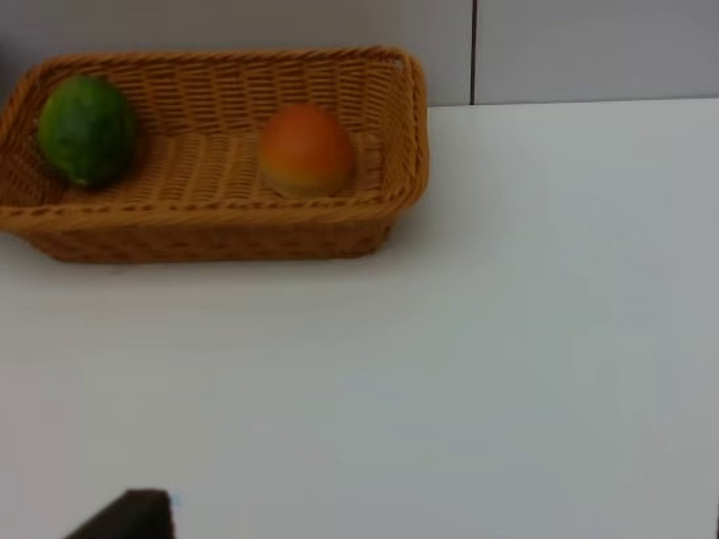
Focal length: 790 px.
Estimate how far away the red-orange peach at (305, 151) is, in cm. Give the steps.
Physical size ≈ 6.5 cm
Edges: (259, 151), (352, 151)
Size in the image = 352 - 259 = 93 px
Distance from the camera = focal length * physical size / size in the image = 790 * 6.5 / 93 = 55.2 cm
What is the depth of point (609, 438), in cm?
43.4
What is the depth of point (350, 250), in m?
0.534
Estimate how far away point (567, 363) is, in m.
0.473
